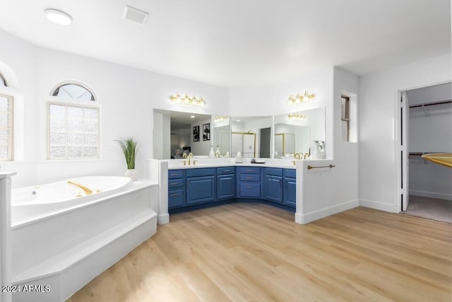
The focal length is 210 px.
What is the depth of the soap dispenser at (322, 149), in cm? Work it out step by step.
Edges: (321, 140), (324, 158)
True size ≈ 31.1 cm
Apparent size = sqrt((324 - 321)^2 + (158 - 140)^2) = 18 px
Depth = focal length * true size / apparent size = 210 * 31.1 / 18 = 362.8 cm
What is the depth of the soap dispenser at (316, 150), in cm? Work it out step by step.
Edges: (314, 140), (317, 159)
True size ≈ 32.2 cm
Apparent size = sqrt((317 - 314)^2 + (159 - 140)^2) = 19 px
Depth = focal length * true size / apparent size = 210 * 32.2 / 19 = 355.9 cm
